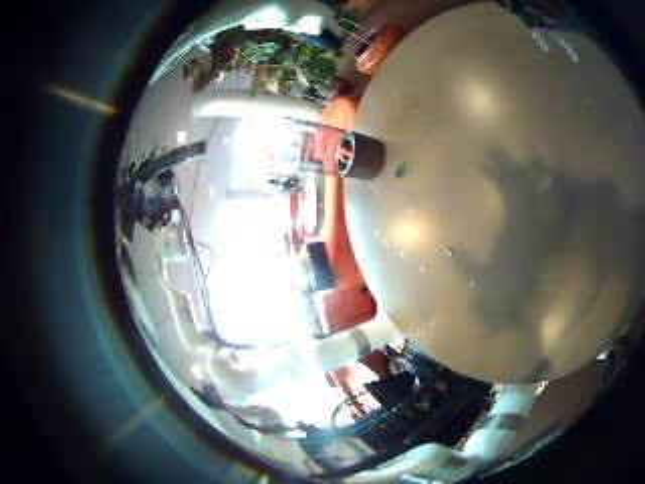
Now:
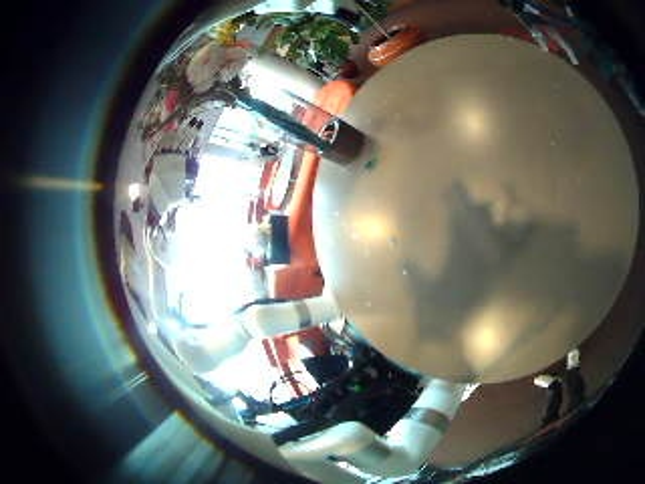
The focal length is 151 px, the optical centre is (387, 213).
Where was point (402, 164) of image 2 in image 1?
[434, 162]
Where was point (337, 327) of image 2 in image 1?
[397, 347]
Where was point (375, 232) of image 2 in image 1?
[424, 243]
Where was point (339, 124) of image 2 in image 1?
[354, 137]
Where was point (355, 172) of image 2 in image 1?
[385, 183]
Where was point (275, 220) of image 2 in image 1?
[312, 248]
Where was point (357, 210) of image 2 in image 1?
[397, 223]
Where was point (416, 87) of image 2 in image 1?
[421, 78]
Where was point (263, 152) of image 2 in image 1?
[285, 186]
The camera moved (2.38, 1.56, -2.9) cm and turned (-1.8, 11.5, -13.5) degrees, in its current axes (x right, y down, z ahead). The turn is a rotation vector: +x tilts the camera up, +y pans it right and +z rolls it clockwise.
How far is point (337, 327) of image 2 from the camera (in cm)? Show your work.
Match in image 1: (397, 347)
Lens distortion: too large to triangulate
Depth ≈ 47.4 cm
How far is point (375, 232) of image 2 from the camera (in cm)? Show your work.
Match in image 1: (424, 243)
Lens distortion: small
With the camera's turn undone = (424, 243) rotated by (1.8, -11.5, 13.5) degrees = (386, 242)
Parallax in x = 386 − 375 = 11 px
Pixels from centre = 386 − 387 = -1 px
Depth = (focal length × move right − pixels from centre × move ahead) / parallax = (151 × 2.38 − (-1) × (-2.9)) / 11 = (359.38 − 2.9) / 11 = 356.48 / 11 = 32.4 cm
